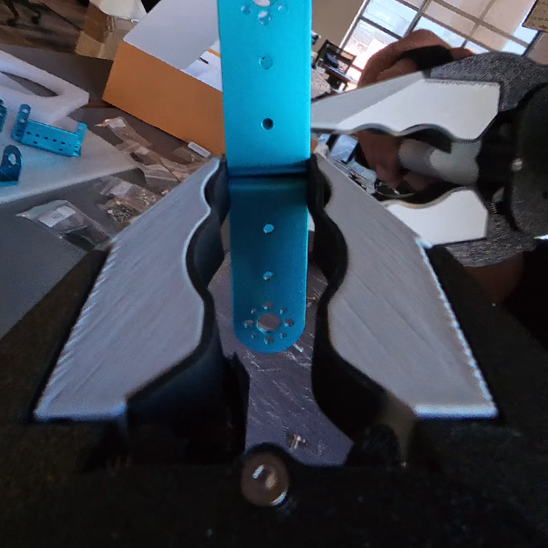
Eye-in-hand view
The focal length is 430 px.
What's the distance from my viewpoint to pixel (212, 286)? In centimetres, please. Answer in JSON.
Answer: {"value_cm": 35.2}
Please report the distance between the lens and pixel (276, 328). In centimetres, please. Answer in JSON.
Answer: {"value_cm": 15.7}
Please give distance of pixel (294, 388) from pixel (276, 488). In centimetres, please. Answer in JSON.
Answer: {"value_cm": 25.8}
Figure out whether pixel (191, 365) or pixel (541, 301) is nearer the camera. Answer in JSON.
Answer: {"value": "pixel (191, 365)"}
What distance is pixel (257, 125) from the camera at? In centimetres, please. Answer in JSON.
Answer: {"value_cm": 12.0}
I want to know how far pixel (276, 488) is from the camera. In centimetres, please. Answer in JSON.
Answer: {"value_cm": 5.7}
how far pixel (276, 328) from pixel (541, 301)
In centimetres, please. Answer in JSON.
Answer: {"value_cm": 36.3}
How much distance lies between pixel (257, 125) and pixel (212, 286), point to point? In centimetres, please. Answer in JSON.
Answer: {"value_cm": 24.2}
